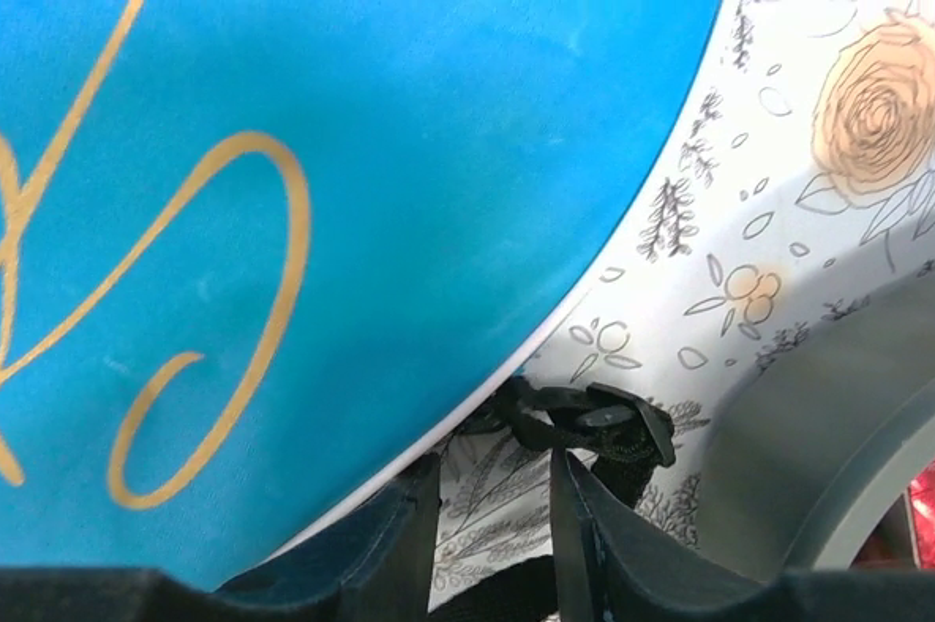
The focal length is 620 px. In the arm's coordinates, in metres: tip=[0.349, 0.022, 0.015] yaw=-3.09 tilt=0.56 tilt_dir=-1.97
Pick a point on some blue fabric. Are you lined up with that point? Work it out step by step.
Blue fabric: at (474, 141)
Going straight down, the gripper lands at: (485, 452)
Error right in the image ≈ -0.003 m
Error up in the image ≈ 0.072 m
Image right, in the arm's axes = (cos(yaw), sin(yaw)) = (cos(-3.09), sin(-3.09)) = (-0.999, -0.052)
Image up, in the arm's axes = (-sin(yaw), cos(yaw)) = (0.052, -0.999)
Move = error right * image right + error up * image up = -0.003 * (-0.999, -0.052) + 0.072 * (0.052, -0.999) = (0.007, -0.072) m
New position = tip + move = (0.349, 0.022) + (0.007, -0.072) = (0.356, -0.050) m
Distance to move = sqrt(0.007^2 + (-0.072)^2) = 0.072 m
Lined up (within 0.02 m)? 0.072 >= 0.02, so no
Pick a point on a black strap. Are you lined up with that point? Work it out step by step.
Black strap: at (600, 419)
Going straight down, the gripper lands at: (485, 452)
Error right in the image ≈ 0.025 m
Error up in the image ≈ 0.012 m
Image right, in the arm's axes = (cos(yaw), sin(yaw)) = (cos(-3.09), sin(-3.09)) = (-0.999, -0.052)
Image up, in the arm's axes = (-sin(yaw), cos(yaw)) = (0.052, -0.999)
Move = error right * image right + error up * image up = 0.025 * (-0.999, -0.052) + 0.012 * (0.052, -0.999) = (-0.024, -0.013) m
New position = tip + move = (0.349, 0.022) + (-0.024, -0.013) = (0.325, 0.009) m
Distance to move = sqrt((-0.024)^2 + (-0.013)^2) = 0.027 m
Lined up (within 0.02 m)? 0.027 >= 0.02, so no
